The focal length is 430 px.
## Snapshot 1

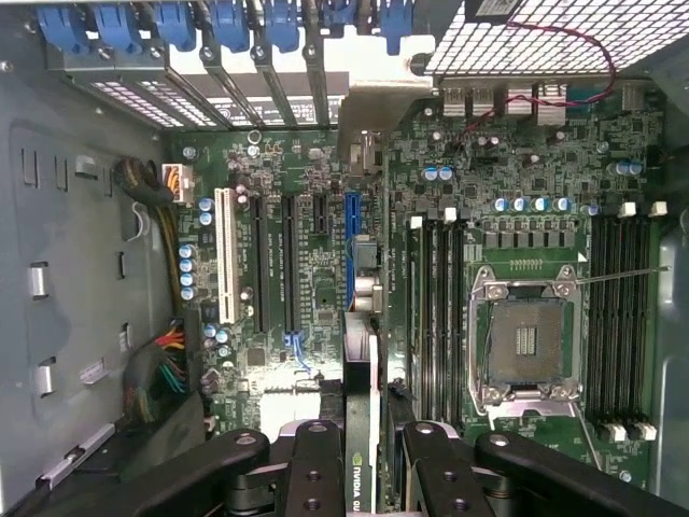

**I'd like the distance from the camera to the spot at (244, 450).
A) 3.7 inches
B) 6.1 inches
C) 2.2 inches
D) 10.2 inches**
A)

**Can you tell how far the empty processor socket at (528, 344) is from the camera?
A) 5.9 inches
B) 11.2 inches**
B)

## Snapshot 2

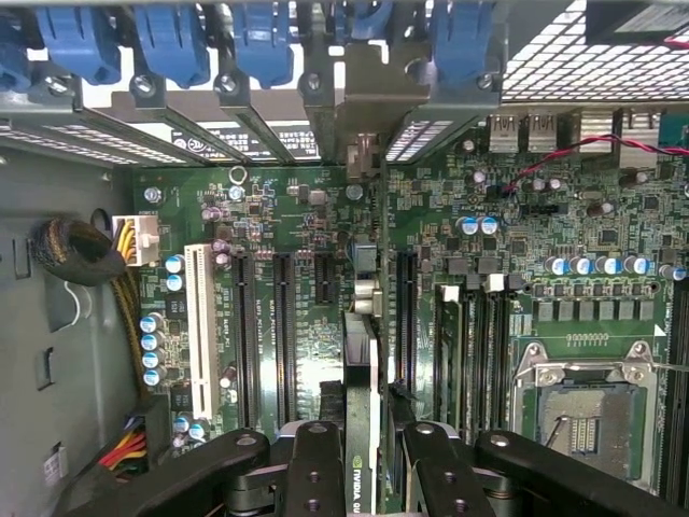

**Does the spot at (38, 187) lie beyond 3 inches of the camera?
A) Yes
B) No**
A)

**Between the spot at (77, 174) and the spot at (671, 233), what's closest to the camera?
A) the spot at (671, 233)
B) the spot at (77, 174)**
B)

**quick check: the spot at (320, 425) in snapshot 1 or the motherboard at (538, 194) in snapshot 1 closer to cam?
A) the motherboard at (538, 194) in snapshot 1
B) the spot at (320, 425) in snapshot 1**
B)

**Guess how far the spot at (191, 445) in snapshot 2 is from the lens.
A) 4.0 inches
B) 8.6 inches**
B)

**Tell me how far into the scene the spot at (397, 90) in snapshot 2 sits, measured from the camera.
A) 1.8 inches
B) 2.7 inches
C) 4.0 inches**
C)

